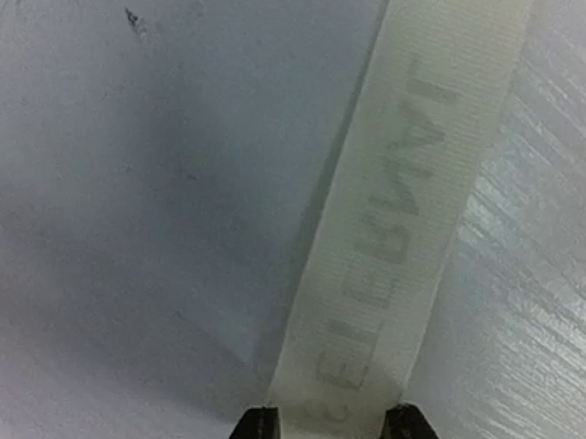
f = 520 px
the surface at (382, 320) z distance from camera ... 0.092m
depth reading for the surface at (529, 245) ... 0.087m
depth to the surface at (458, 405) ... 0.096m
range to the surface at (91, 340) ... 0.106m
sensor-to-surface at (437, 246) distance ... 0.088m
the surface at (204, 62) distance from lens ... 0.089m
